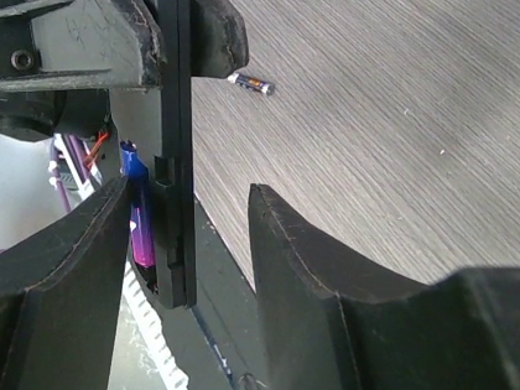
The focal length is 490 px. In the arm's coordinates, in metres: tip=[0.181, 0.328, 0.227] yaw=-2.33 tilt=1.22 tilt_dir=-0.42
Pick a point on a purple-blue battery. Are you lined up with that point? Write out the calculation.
Purple-blue battery: pixel (141, 237)
Spot straight below the gripper: (188, 189)
Gap right in the picture ≈ -0.012 m
Gap up in the picture ≈ -0.014 m
Picture right, in the arm's axes = (cos(yaw), sin(yaw)) = (cos(-2.33), sin(-2.33)) = (-0.688, -0.725)
Picture up, in the arm's axes = (-sin(yaw), cos(yaw)) = (0.725, -0.688)
Move = gap right · picture right + gap up · picture up = -0.012 · (-0.688, -0.725) + (-0.014) · (0.725, -0.688) = (-0.002, 0.018) m
Goal = tip + move = (0.181, 0.328) + (-0.002, 0.018) = (0.179, 0.346) m
Distance to move = √((-0.002)² + 0.018²) = 0.018 m
Lined up (within 0.02 m)? 0.018 < 0.02, so yes
